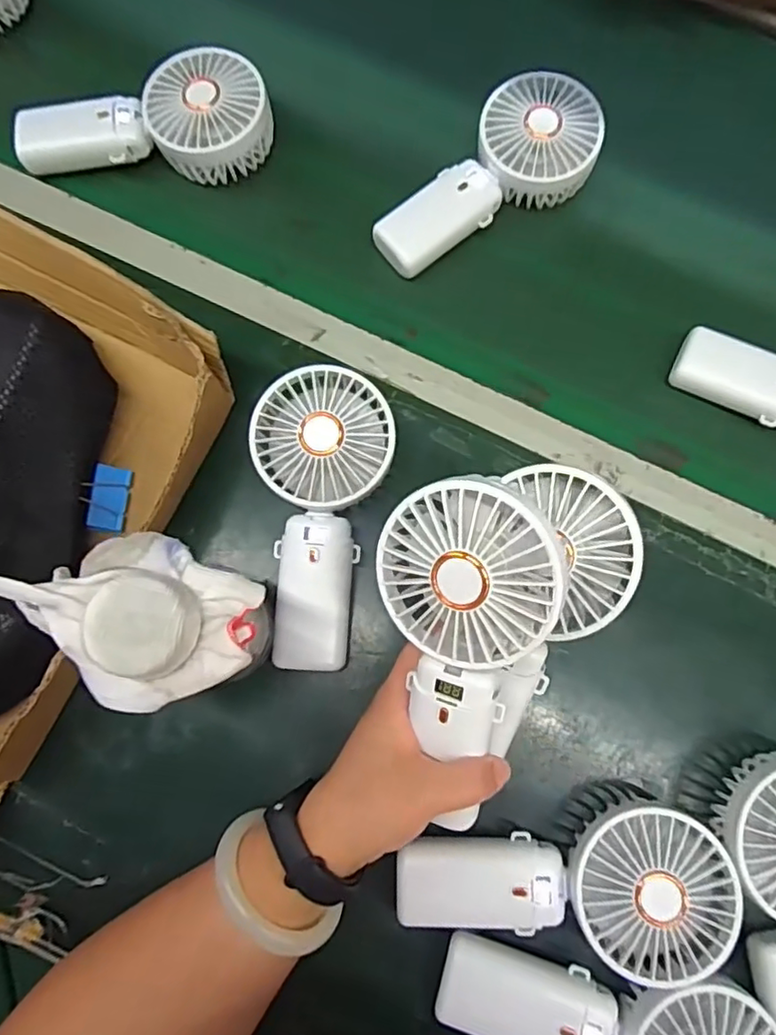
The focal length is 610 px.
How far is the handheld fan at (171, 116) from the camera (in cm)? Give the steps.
Edges: (13, 116), (273, 114)
Actual span ≈ 19.6 cm
Span in the image = √((273 - 13)² + (116 - 114)²) = 260 px
Depth = focal length · actual span / span in the image = 610 · 19.6 / 260 = 46.0 cm
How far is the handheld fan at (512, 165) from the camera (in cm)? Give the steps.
Edges: (581, 82), (407, 280)
Actual span ≈ 19.5 cm
Span in the image = √((581 - 407)² + (280 - 82)²) = 264 px
Depth = focal length · actual span / span in the image = 610 · 19.5 / 264 = 45.1 cm
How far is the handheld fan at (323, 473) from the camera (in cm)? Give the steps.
Edges: (321, 364), (321, 672)
Actual span ≈ 19.3 cm
Span in the image = 672 - 364 = 308 px
Depth = focal length · actual span / span in the image = 610 · 19.3 / 308 = 38.2 cm
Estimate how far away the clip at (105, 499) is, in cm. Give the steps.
Edges: (114, 466), (101, 533)
Actual span ≈ 4.4 cm
Span in the image = √((114 - 101)² + (533 - 466)²) = 68 px
Depth = focal length · actual span / span in the image = 610 · 4.4 / 68 = 39.5 cm
